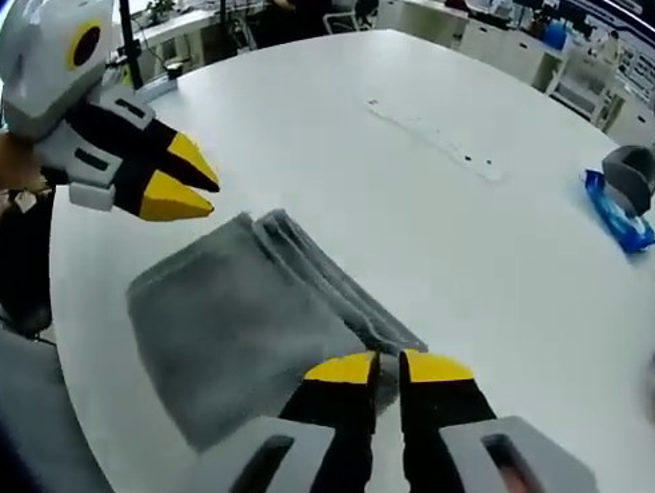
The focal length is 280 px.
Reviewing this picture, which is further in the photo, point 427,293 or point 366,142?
point 366,142

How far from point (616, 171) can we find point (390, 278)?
15.05 inches

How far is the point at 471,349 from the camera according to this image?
0.660 feet

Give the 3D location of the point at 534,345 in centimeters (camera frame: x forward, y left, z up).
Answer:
(19.4, -18.1, -9.5)

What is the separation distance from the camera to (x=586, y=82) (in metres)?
1.224

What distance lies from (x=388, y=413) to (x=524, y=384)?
12.0cm

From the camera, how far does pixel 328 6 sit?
1.502m

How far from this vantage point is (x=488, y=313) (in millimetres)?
218

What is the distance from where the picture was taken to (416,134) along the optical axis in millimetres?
381

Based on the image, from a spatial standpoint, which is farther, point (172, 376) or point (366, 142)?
point (366, 142)

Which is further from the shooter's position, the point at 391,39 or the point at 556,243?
the point at 391,39

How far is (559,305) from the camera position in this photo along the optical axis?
0.697 feet

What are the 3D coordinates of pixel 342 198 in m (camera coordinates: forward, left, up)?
(0.302, -0.015, 0.052)

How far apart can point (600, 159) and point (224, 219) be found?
733 millimetres

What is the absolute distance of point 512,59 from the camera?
62.96 inches

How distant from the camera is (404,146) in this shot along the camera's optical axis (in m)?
0.360

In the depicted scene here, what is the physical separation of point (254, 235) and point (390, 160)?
0.198 metres

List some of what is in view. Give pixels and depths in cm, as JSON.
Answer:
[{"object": "towel", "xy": [246, 315], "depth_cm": 20.7}]
